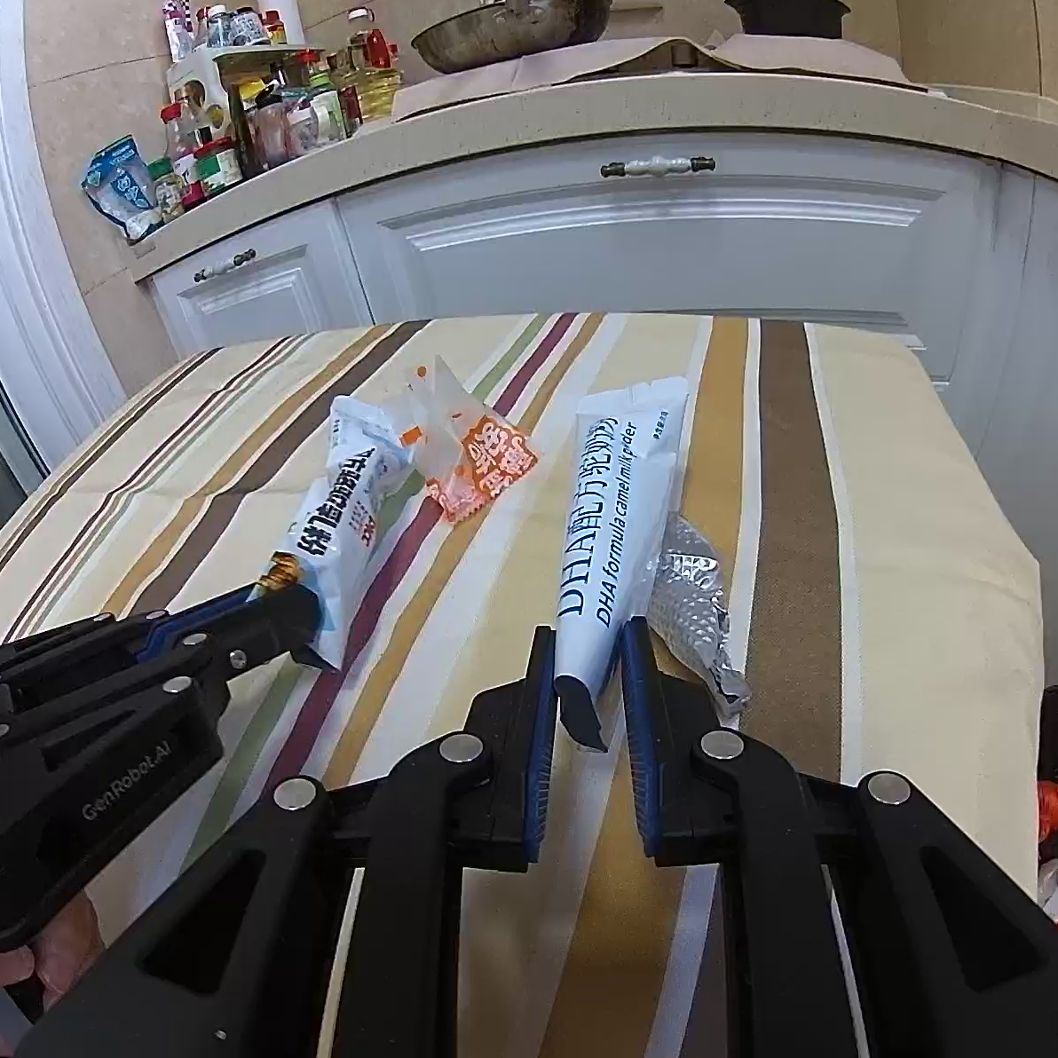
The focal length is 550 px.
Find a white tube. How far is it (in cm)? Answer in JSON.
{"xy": [627, 434], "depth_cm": 17.2}
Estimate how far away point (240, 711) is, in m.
0.160
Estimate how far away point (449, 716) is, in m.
0.155
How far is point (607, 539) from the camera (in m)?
0.141
